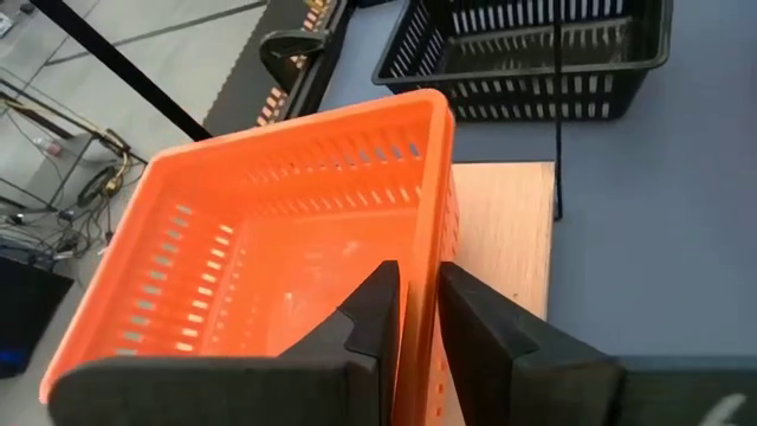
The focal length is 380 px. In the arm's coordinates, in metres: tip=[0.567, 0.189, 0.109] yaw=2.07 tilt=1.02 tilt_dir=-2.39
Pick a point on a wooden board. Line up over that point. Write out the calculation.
Wooden board: at (503, 225)
Where the gripper would land: (417, 283)
Gap right in the image ≈ 0.025 m
Gap up in the image ≈ 0.049 m
Image right, in the arm's axes = (cos(yaw), sin(yaw)) = (cos(2.07), sin(2.07)) = (-0.479, 0.878)
Image up, in the arm's axes = (-sin(yaw), cos(yaw)) = (-0.878, -0.479)
Move = gap right × image right + gap up × image up = 0.025 × (-0.479, 0.878) + 0.049 × (-0.878, -0.479) = (-0.055, -0.002) m
New position = tip + move = (0.567, 0.189) + (-0.055, -0.002) = (0.512, 0.187) m
Length of the move = √((-0.055)² + (-0.002)²) = 0.055 m
Lined up to begin with (within 0.02 m)? 0.055 ≥ 0.02, so no
